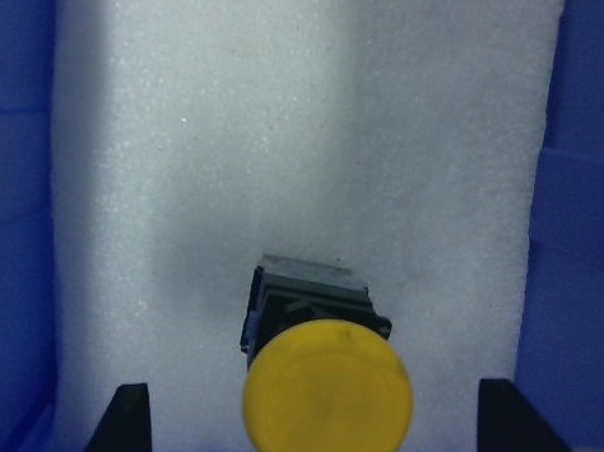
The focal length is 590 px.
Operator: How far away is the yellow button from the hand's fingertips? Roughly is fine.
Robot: 3 centimeters
